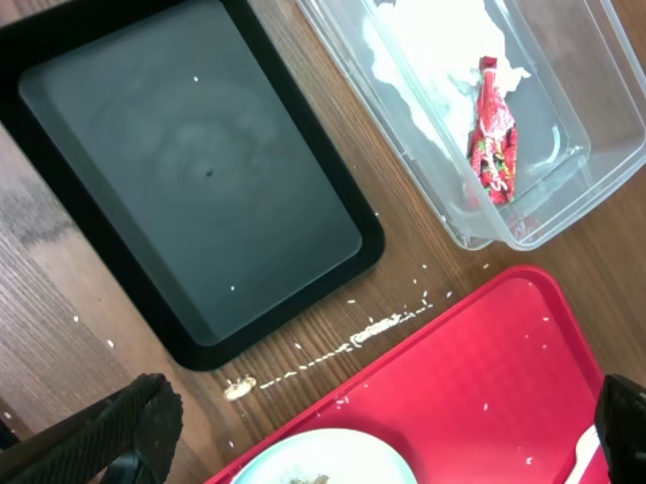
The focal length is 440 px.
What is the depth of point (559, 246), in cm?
46.1
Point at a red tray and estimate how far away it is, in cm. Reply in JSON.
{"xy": [475, 397], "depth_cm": 43.0}
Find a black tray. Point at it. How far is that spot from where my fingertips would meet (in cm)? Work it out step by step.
Where the fingertips would meet: at (383, 397), depth ≈ 9.5 cm
Black tray: at (189, 163), depth ≈ 35.4 cm
Ahead = object depth − fingertip depth = 35.4 − 9.5 = 25.9 cm
Right of the fingertips ≈ -16.0 cm
Down from the fingertips ≈ -9.9 cm
Distance = √(ahead² + right² + down²) = √(25.9² + (-16.0)² + (-9.9)²) = 32.0 cm
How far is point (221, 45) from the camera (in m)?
0.360
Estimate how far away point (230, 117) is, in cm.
36.2
